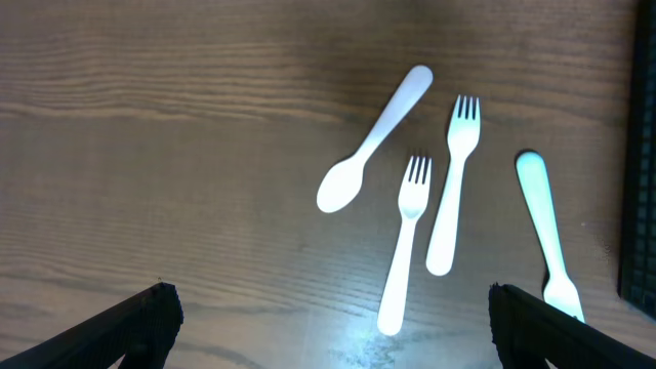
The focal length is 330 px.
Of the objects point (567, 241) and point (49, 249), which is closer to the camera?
point (567, 241)

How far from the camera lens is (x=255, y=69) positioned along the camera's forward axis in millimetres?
336

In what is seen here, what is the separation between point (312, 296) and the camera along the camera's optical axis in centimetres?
31.4

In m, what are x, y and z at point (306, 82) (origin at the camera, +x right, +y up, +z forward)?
(-0.023, 0.100, 0.326)

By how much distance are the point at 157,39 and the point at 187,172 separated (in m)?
0.15

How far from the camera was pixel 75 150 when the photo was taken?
37.2 cm

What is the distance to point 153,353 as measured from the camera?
8.4cm

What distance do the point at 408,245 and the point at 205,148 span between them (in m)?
0.22

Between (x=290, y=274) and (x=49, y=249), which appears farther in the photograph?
(x=49, y=249)

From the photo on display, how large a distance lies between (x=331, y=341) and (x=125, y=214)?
25.4cm

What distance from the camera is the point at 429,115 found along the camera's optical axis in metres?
0.30

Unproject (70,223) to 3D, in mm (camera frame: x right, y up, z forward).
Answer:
(-291, -44, 369)

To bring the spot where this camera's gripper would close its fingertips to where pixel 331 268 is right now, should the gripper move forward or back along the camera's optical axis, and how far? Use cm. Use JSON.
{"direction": "forward", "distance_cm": 21.7}

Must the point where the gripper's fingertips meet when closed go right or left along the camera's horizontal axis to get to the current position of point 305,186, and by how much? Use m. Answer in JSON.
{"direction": "left", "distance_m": 0.022}

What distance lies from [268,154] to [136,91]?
0.556ft

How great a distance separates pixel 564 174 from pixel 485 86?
10.1 cm

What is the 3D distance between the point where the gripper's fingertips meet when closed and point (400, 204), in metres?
0.22

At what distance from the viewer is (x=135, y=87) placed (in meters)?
0.36

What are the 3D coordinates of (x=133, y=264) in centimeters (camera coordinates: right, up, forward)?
(-20.9, -8.5, 35.1)

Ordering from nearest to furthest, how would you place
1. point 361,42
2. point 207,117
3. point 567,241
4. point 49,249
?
point 567,241 → point 361,42 → point 207,117 → point 49,249

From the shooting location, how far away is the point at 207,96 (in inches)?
13.58

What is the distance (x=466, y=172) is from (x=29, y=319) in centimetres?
49.5

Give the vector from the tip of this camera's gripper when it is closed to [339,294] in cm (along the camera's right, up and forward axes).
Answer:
(1.0, -6.8, 21.4)

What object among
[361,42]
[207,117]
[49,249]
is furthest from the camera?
[49,249]

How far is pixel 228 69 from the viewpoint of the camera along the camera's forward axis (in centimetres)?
34.2

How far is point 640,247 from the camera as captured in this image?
0.813 ft
